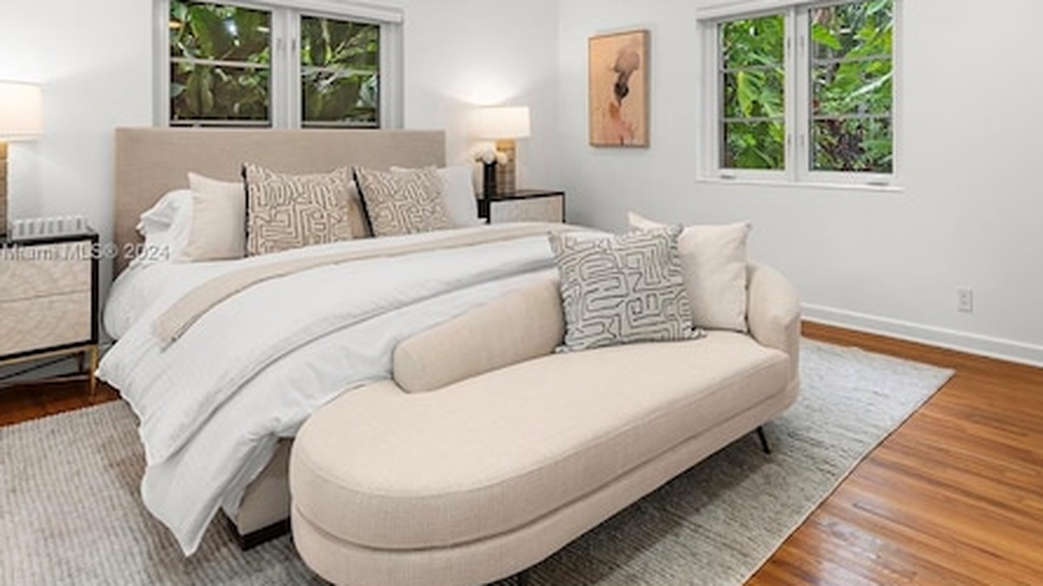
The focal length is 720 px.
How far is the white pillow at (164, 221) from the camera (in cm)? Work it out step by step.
Edges: (170, 191), (170, 260)
True size ≈ 32.8 cm
Size in pixels = 260 − 191 = 69 px
Distance = focal length × true size / size in pixels = 720 × 32.8 / 69 = 342.3 cm
